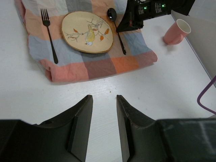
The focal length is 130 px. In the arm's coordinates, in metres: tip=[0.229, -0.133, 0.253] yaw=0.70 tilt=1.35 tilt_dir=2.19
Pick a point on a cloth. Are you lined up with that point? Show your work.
Cloth: at (98, 66)
Going straight down, the gripper lands at: (77, 126)
Offset right in the picture ≈ 0.050 m
Offset up in the picture ≈ 0.197 m
Picture right, in the arm's axes = (cos(yaw), sin(yaw)) = (cos(0.70), sin(0.70)) = (0.765, 0.644)
Picture up, in the arm's axes = (-sin(yaw), cos(yaw)) = (-0.644, 0.765)
Move = offset right × picture right + offset up × picture up = 0.050 × (0.765, 0.644) + 0.197 × (-0.644, 0.765) = (-0.089, 0.183) m
Target = tip + move = (0.229, -0.133) + (-0.089, 0.183) = (0.140, 0.050) m
Length of the move = √((-0.089)² + 0.183²) = 0.203 m
Lined up (within 0.02 m)? 0.203 ≥ 0.02, so no
